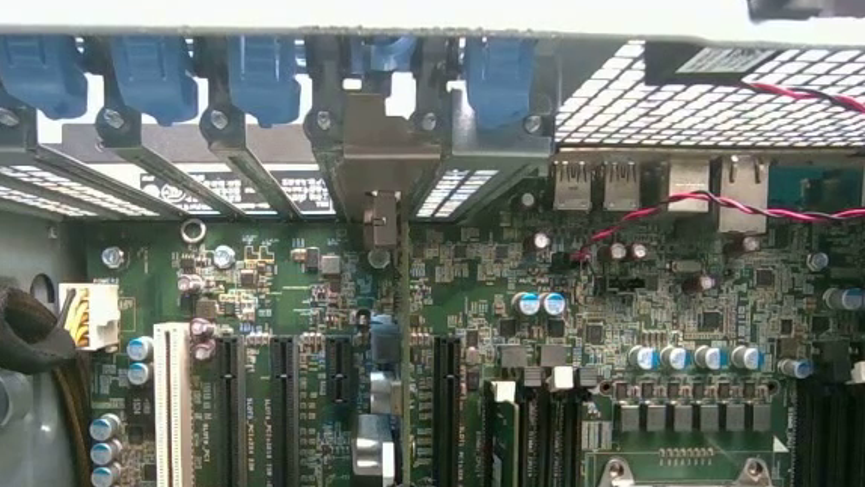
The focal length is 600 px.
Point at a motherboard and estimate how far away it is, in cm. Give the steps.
Pixel: (591, 398)
Edges: (92, 386), (797, 413)
Apparent span = √((797 − 92)² + (413 − 386)²) = 706 px
True span ≈ 27.5 cm
Depth = focal length × true span / apparent span = 600 × 27.5 / 706 = 23.4 cm
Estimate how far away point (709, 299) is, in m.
0.23
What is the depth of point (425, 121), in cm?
11.7
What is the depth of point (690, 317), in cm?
22.9
